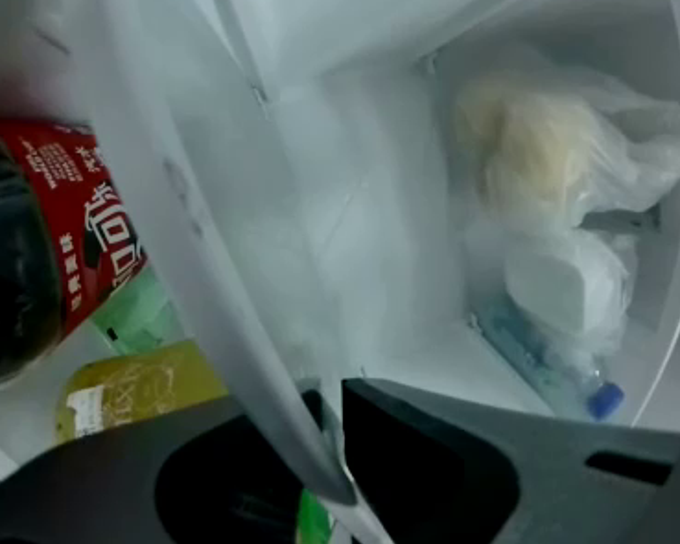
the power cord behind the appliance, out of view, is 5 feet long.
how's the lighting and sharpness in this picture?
dim and a bit blurry
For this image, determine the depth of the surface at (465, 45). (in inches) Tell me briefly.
Maybe 8.5 inches.
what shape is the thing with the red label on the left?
roughly cylindrical
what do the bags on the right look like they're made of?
they look like thin, see-through plastic.
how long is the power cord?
the power cord is 5 feet long.
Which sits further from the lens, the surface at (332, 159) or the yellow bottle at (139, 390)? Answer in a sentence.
I'd go with the surface at (332, 159).
